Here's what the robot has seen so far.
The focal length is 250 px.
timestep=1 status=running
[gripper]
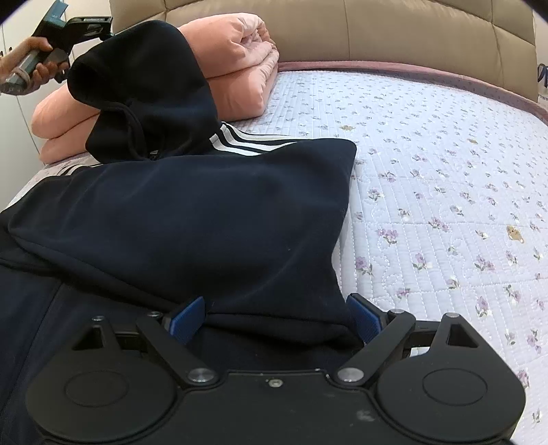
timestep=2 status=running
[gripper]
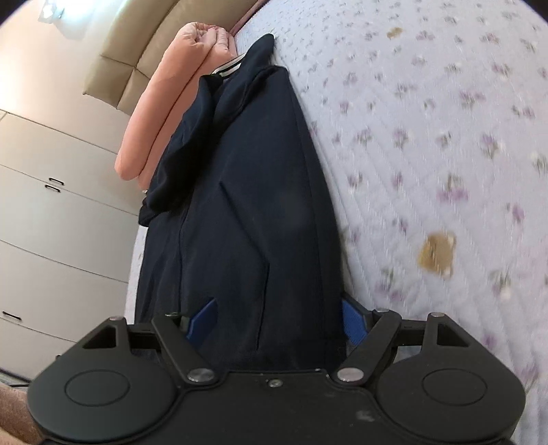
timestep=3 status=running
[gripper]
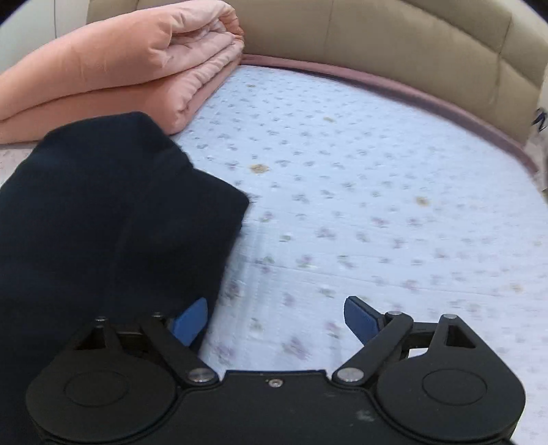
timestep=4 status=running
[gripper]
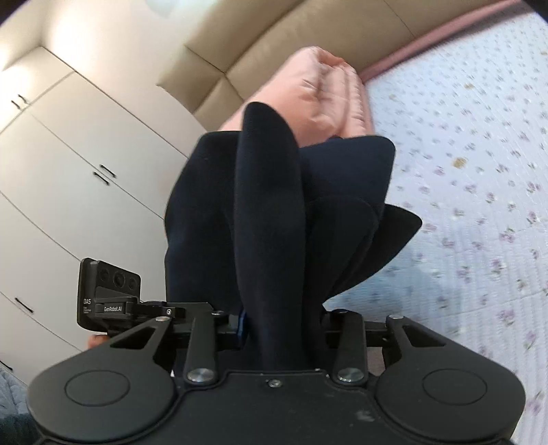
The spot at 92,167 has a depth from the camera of 122.1cm.
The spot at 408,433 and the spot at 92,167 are 171.1cm apart.
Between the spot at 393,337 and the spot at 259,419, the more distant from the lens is the spot at 393,337.
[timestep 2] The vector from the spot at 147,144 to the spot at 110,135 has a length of 134.4cm.
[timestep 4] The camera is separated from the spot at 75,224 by 108.2cm.
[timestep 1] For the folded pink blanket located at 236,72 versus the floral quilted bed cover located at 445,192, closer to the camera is the floral quilted bed cover.
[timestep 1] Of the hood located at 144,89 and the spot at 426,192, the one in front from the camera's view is the spot at 426,192.
